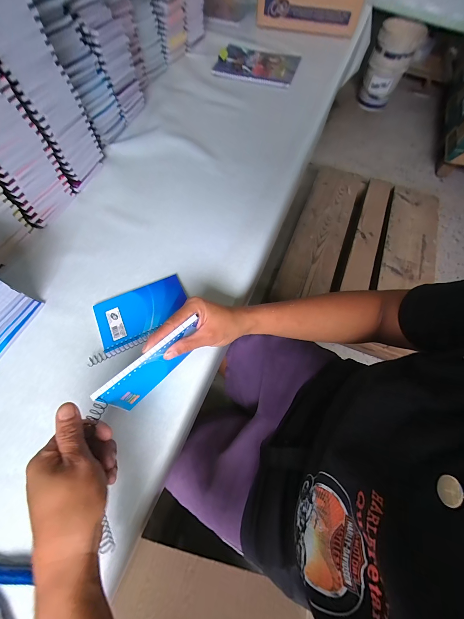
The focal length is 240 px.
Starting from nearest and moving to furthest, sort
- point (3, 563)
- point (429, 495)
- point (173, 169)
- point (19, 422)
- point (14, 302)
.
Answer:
point (429, 495) < point (3, 563) < point (19, 422) < point (14, 302) < point (173, 169)

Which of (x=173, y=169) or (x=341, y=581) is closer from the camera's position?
(x=341, y=581)

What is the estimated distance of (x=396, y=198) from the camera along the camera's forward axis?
4.390ft

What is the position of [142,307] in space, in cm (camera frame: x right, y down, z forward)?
(-13.2, -0.3, 35.9)

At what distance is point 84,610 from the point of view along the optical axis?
163mm

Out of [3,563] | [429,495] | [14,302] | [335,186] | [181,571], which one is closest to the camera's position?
[429,495]

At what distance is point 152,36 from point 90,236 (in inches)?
22.10

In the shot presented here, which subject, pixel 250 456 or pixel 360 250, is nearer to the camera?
pixel 250 456

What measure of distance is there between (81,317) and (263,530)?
1.281 ft

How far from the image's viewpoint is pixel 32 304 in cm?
35.7

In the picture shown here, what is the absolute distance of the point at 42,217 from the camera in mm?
425

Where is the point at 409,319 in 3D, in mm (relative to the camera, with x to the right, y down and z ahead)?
(216, 12, 298)

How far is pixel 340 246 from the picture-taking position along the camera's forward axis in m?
1.20

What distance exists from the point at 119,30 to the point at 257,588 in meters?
1.02

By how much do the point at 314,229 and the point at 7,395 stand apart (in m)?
1.31

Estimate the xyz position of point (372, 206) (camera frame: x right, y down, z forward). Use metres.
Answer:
(0.798, -0.585, 1.385)

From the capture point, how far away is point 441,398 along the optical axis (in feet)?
0.63

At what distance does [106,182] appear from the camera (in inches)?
18.92

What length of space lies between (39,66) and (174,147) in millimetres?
229

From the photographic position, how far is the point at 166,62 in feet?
2.17

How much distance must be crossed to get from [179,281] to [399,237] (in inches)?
51.31

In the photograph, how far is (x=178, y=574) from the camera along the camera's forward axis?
0.39 metres

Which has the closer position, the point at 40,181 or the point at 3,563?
the point at 3,563
